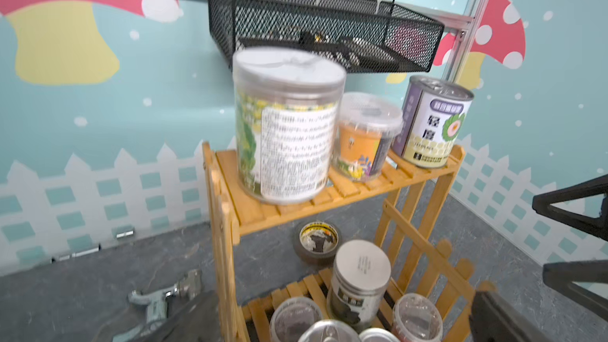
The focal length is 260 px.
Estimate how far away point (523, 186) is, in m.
0.703
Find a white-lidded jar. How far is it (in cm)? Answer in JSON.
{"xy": [289, 82], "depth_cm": 17.0}
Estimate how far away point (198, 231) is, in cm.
52.4
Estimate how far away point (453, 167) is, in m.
0.338
